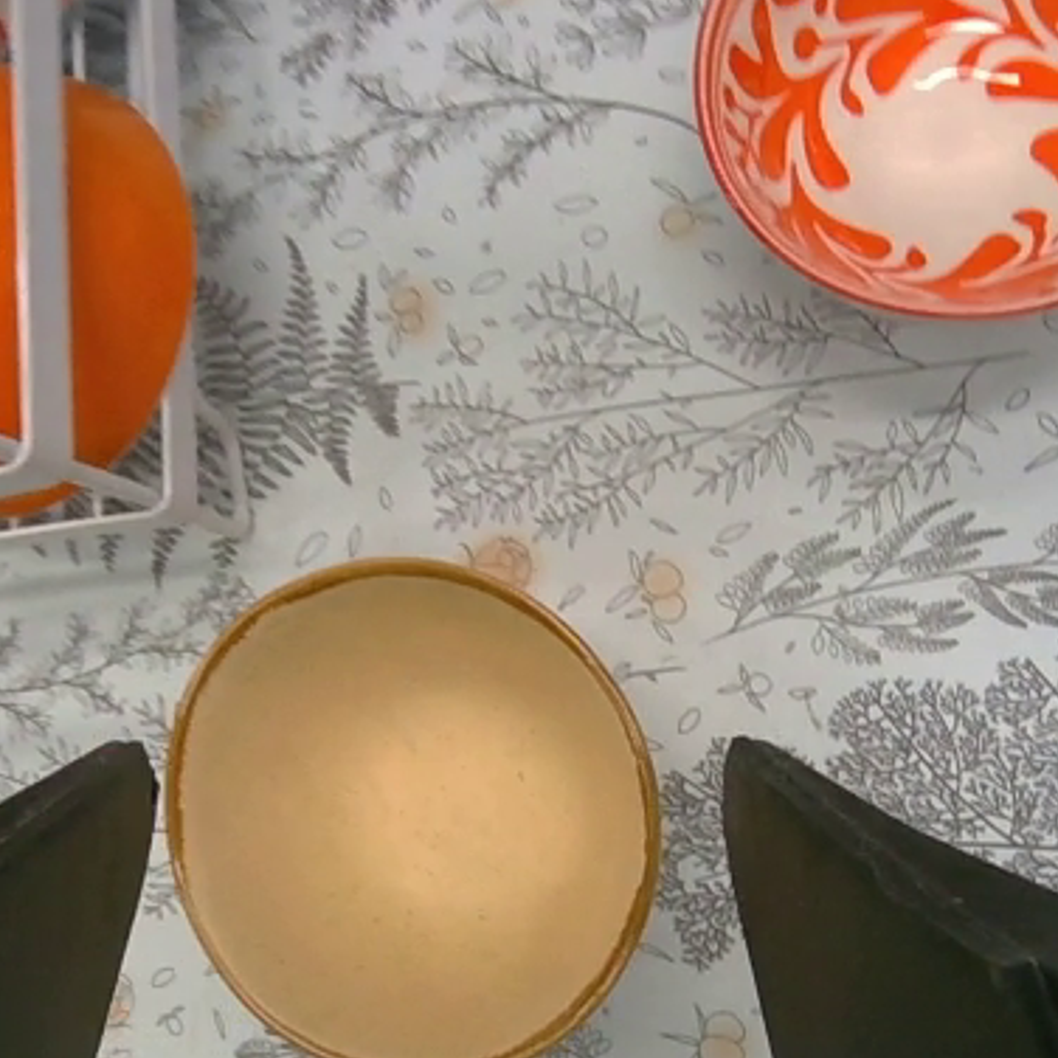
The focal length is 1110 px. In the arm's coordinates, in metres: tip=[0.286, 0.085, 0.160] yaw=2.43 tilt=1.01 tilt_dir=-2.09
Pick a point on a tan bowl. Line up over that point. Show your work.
Tan bowl: pixel (417, 789)
Where the gripper would land: (580, 760)
Offset right in the picture ≈ -0.048 m
Offset up in the picture ≈ -0.008 m
Picture right, in the arm's axes = (cos(yaw), sin(yaw)) = (cos(2.43), sin(2.43)) = (-0.757, 0.653)
Picture up, in the arm's axes = (-sin(yaw), cos(yaw)) = (-0.653, -0.757)
Move = offset right × picture right + offset up × picture up = -0.048 × (-0.757, 0.653) + (-0.008) × (-0.653, -0.757) = (0.042, -0.025) m
New position = tip + move = (0.286, 0.085) + (0.042, -0.025) = (0.328, 0.060) m
Length of the move = √(0.042² + (-0.025)²) = 0.049 m
Lined up before the move (within 0.02 m)? 0.049 ≥ 0.02, so no
